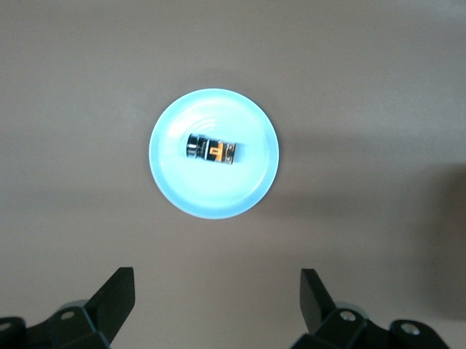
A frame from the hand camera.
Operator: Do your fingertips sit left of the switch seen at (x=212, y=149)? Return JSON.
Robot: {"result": false}
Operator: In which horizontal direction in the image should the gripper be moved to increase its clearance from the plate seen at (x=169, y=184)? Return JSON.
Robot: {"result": "right"}
